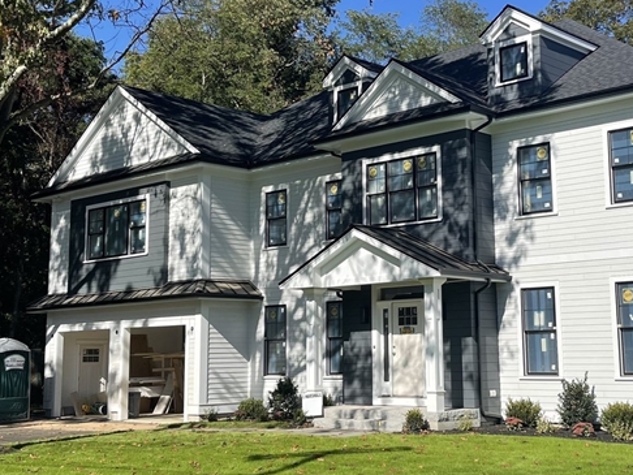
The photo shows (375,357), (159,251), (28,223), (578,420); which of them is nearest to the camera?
(578,420)

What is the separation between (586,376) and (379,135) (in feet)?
23.4

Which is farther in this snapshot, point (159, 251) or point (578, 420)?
point (159, 251)

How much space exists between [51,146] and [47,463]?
2019 centimetres

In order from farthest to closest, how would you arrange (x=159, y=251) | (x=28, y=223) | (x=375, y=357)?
(x=28, y=223) → (x=159, y=251) → (x=375, y=357)

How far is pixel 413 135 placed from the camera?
2042 cm

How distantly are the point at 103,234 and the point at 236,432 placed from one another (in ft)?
31.7

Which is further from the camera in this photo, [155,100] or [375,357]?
[155,100]

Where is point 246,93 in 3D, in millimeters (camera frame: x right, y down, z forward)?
(-2953, -6204, 39158)

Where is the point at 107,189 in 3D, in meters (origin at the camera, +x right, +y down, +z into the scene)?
(-6.01, -1.41, 26.85)

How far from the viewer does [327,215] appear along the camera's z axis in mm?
23223

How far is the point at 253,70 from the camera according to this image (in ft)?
131

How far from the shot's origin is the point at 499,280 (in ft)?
62.1

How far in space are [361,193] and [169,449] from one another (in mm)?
8008

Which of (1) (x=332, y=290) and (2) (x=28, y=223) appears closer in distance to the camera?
(1) (x=332, y=290)

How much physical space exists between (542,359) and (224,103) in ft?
81.1

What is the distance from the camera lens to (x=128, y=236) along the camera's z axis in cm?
2613

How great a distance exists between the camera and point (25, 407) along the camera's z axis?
2496cm

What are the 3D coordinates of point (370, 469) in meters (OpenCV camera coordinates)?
(0.77, 3.21, 12.84)

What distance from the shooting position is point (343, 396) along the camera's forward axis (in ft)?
69.5

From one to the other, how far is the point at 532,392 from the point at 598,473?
644 cm

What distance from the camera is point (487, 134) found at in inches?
782

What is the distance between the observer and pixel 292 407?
22075 mm
